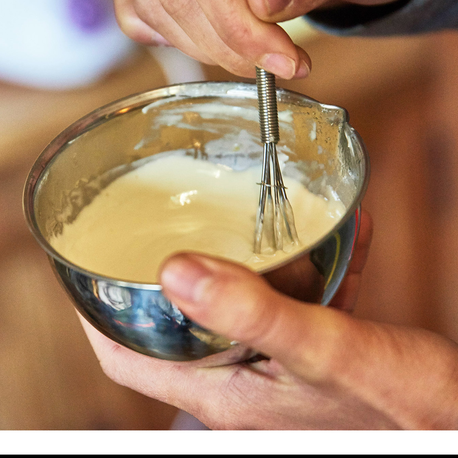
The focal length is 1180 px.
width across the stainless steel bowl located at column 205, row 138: 0.139m
